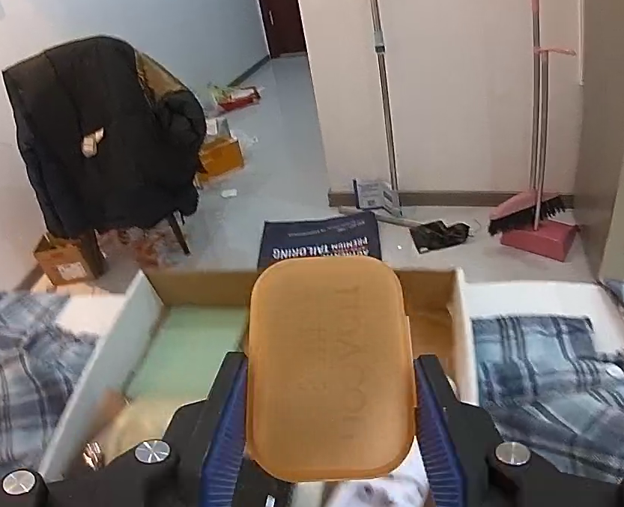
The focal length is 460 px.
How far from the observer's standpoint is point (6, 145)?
1.609m

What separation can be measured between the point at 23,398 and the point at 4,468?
0.060m

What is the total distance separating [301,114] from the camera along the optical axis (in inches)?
108.53

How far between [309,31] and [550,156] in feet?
3.081

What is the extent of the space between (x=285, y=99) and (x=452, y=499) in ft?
10.529

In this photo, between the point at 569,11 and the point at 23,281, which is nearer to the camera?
the point at 569,11

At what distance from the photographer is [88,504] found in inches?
2.55

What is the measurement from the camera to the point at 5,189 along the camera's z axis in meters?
1.628

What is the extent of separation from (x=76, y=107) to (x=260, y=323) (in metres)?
1.415

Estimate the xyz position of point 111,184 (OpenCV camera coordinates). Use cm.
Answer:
(-63.3, -21.5, 134.4)

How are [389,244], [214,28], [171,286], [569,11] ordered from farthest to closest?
1. [214,28]
2. [389,244]
3. [569,11]
4. [171,286]

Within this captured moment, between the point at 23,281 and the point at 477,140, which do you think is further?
the point at 23,281

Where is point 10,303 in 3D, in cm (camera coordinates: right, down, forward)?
(-32.5, 5.5, 41.8)

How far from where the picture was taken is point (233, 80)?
348.3 centimetres

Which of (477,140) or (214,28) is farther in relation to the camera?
(214,28)

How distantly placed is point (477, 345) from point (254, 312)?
0.723 ft

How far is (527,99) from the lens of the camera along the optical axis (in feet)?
4.403

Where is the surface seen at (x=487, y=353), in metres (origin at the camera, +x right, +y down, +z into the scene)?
(0.116, 0.067, 0.286)

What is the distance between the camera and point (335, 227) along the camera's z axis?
1707mm

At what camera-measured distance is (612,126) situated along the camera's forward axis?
99.7 cm

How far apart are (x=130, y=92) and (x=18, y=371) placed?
1.156m

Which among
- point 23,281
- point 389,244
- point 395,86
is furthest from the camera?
point 23,281

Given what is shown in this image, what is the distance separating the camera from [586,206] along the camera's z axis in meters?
1.309
